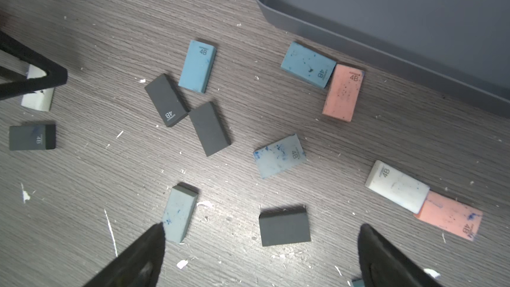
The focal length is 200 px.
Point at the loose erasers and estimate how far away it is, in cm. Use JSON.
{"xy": [196, 67], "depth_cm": 19.1}
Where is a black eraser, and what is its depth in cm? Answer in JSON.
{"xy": [284, 227], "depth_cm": 17.9}
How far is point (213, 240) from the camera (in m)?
0.20
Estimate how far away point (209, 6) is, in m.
0.20
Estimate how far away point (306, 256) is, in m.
0.18
